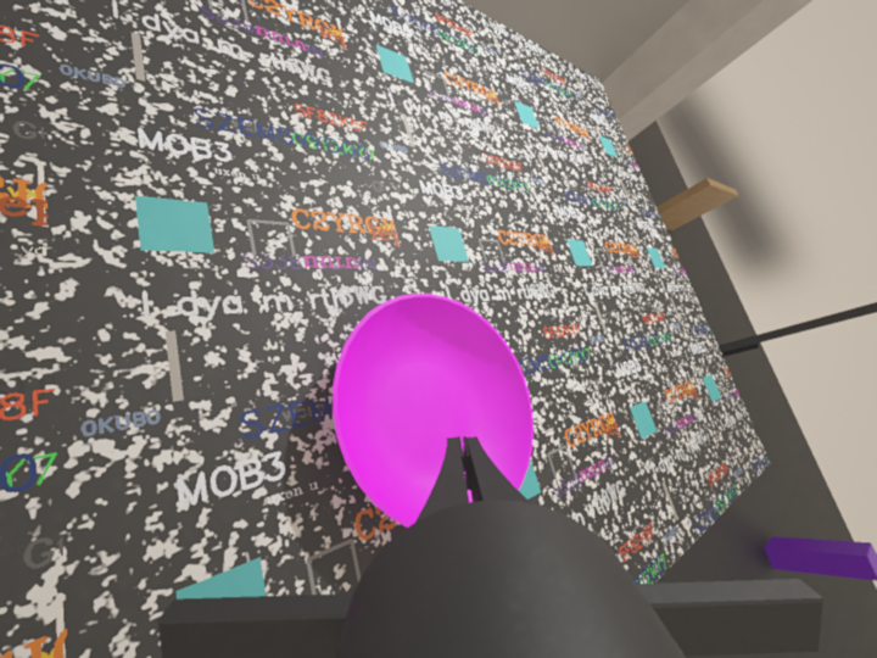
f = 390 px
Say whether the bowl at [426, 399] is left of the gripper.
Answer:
Yes
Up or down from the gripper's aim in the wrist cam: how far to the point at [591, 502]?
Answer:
Estimate: 0.153 m down.
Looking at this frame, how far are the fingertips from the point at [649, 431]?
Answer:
The fingertips are 0.439 m from the point at [649, 431].
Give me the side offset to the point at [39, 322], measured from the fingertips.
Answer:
For the point at [39, 322]: 0.225 m to the left.
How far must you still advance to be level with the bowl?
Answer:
About 0.164 m, forward only.
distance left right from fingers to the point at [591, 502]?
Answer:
From here, 0.150 m to the right.
